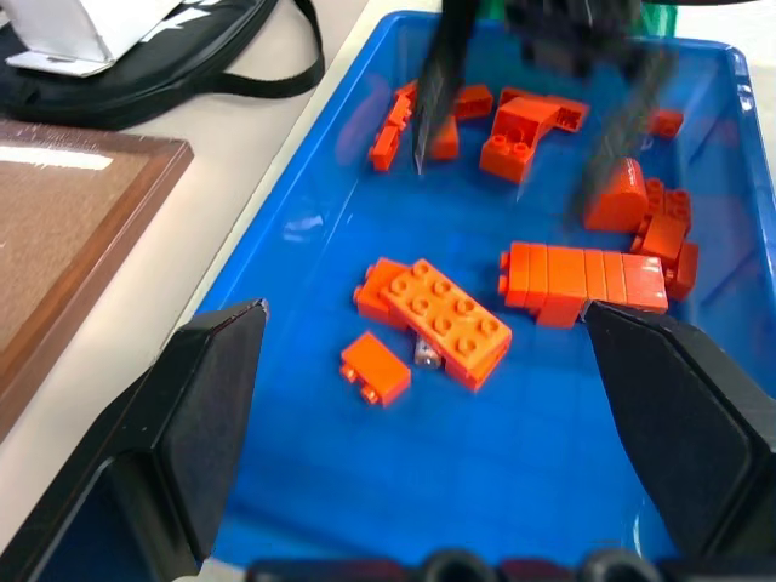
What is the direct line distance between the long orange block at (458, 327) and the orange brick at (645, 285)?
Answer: 88 millimetres
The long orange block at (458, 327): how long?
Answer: 59 millimetres
